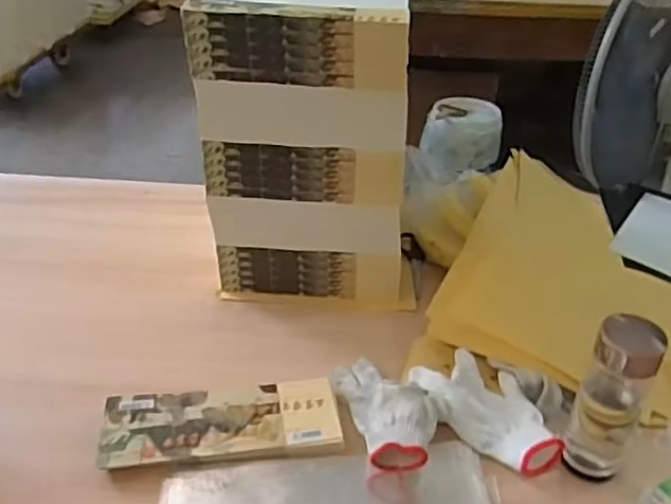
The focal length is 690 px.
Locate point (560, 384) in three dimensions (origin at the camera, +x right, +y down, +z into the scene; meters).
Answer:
(0.267, 0.158, 0.817)

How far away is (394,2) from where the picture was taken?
84.4 centimetres

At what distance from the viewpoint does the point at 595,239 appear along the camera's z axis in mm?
1018

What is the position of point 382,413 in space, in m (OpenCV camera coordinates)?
(0.055, 0.187, 0.796)

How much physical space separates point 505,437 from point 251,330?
14.94 inches

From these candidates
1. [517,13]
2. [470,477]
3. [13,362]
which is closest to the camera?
[470,477]

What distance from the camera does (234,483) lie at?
73.3 centimetres

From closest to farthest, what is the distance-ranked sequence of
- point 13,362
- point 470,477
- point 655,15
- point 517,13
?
point 470,477, point 13,362, point 655,15, point 517,13

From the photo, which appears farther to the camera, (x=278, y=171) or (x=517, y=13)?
(x=517, y=13)

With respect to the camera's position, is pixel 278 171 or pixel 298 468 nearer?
pixel 298 468

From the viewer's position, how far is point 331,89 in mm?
834

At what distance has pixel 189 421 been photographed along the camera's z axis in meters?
0.78

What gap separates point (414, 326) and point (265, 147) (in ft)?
1.02

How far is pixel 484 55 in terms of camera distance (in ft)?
7.90

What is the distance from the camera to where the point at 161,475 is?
2.423ft

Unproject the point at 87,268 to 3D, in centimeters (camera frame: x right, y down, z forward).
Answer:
(-42.4, 2.8, 117.6)

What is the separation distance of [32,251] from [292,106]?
1.938ft

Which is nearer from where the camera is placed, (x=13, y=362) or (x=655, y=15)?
(x=13, y=362)

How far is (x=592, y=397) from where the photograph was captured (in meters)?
0.72

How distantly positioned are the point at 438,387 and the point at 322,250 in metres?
0.26

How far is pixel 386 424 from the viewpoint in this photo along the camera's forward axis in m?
0.78

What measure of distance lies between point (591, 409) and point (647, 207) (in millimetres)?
597

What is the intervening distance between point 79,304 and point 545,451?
27.63 inches
